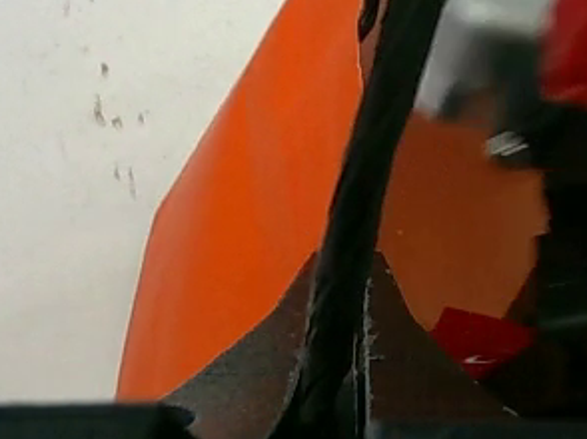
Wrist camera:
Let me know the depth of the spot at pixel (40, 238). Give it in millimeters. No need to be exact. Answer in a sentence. In this image, the depth of the spot at pixel (40, 238) is roughly 453 mm.
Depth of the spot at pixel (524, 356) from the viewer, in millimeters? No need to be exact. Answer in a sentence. Along the camera's viewing axis, the spot at pixel (524, 356) is 193 mm out.
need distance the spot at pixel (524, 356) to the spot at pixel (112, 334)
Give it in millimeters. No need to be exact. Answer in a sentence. The Euclidean distance from the spot at pixel (524, 356) to the spot at pixel (112, 334) measures 283 mm.
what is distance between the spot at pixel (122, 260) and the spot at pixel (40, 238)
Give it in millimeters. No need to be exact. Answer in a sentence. The vector from the spot at pixel (122, 260) to the spot at pixel (40, 238) has a length of 49 mm.
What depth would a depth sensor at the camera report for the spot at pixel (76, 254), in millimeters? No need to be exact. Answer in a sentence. The range from the camera to the spot at pixel (76, 254) is 448 mm.
